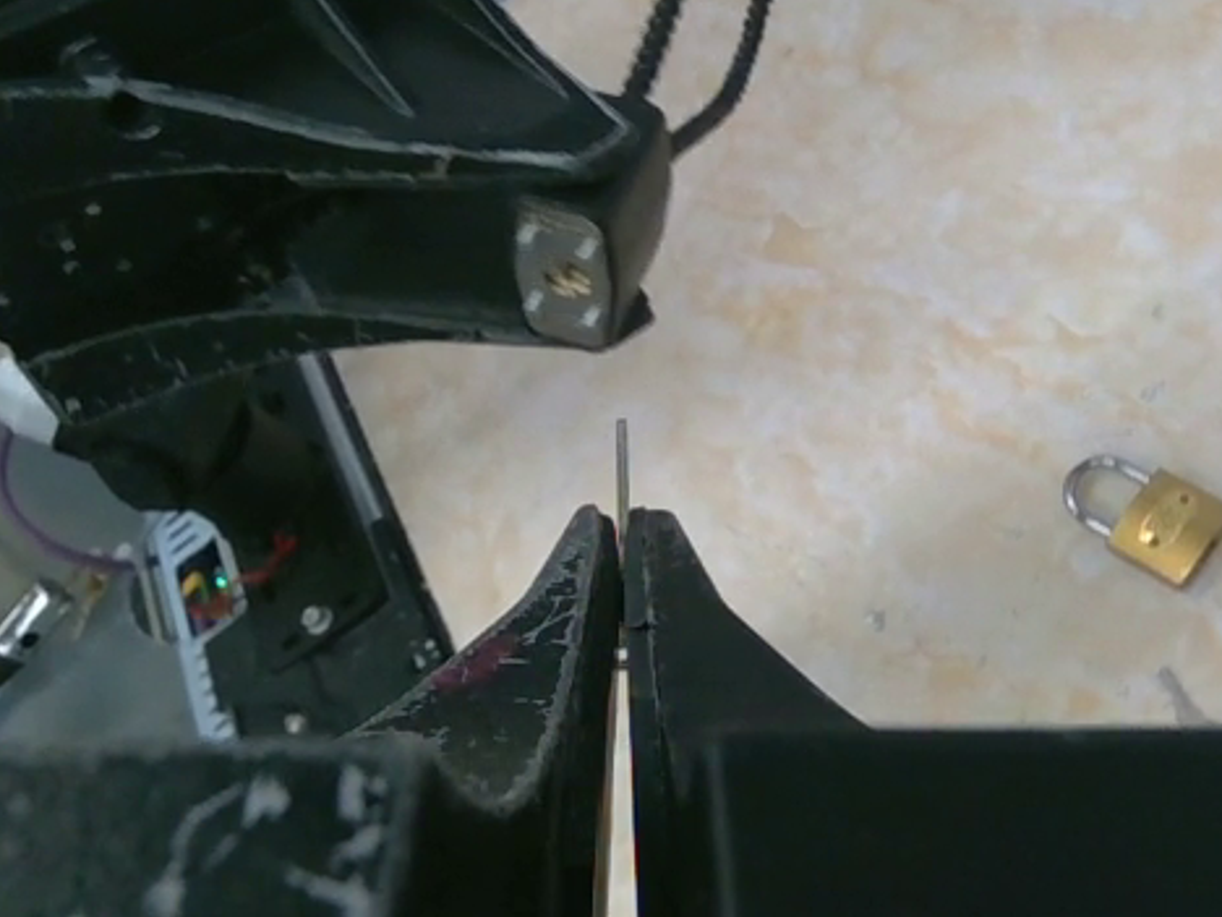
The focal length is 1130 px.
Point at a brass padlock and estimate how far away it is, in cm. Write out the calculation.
Position in the image: (1171, 523)
Edge pixels: (1071, 473), (1211, 550)
Apparent size = √((1211 - 1071)² + (550 - 473)²) = 160 px
True size ≈ 5.9 cm
Distance = focal length · true size / apparent size = 1130 · 5.9 / 160 = 41.7 cm
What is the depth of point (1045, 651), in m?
0.422
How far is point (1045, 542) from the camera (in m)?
0.443
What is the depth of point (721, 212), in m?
0.596
